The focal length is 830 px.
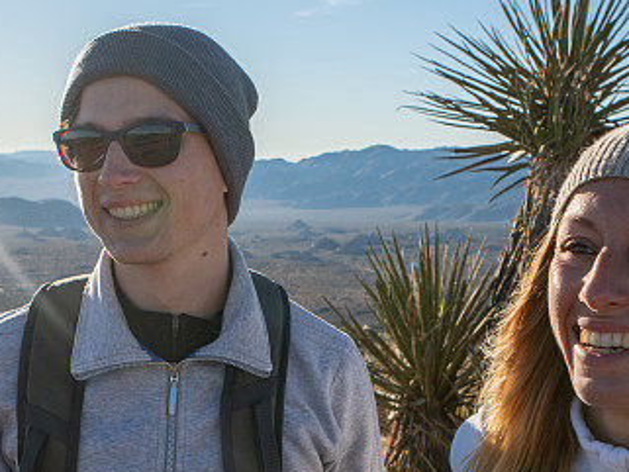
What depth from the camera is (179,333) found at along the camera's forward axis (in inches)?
67.3

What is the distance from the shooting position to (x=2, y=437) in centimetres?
163

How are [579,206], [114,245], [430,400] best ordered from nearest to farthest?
[579,206], [114,245], [430,400]

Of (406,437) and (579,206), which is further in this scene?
(406,437)

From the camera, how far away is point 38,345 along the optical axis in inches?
64.8

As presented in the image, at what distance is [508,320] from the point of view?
1658mm

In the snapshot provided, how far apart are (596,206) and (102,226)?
95 cm

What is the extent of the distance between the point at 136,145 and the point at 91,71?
0.17 meters

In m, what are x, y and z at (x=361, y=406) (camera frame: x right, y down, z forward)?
(0.10, 0.37, 1.76)

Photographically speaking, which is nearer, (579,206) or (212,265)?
(579,206)

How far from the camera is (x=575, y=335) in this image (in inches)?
54.3

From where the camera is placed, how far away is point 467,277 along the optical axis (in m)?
5.62

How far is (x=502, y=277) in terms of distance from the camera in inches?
214

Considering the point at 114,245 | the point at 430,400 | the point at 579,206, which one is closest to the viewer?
the point at 579,206

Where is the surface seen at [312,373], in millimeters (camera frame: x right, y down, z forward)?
(-4, 285, 1705)

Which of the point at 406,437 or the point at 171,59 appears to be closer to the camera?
the point at 171,59

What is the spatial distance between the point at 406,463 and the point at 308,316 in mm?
3745

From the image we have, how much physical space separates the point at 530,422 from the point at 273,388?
504mm

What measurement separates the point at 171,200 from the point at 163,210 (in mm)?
26

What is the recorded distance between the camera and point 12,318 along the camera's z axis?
1.75m

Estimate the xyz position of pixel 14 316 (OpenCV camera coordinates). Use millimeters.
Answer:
(-625, 173, 1776)

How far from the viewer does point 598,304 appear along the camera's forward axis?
50.7 inches

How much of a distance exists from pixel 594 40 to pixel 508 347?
5047 millimetres
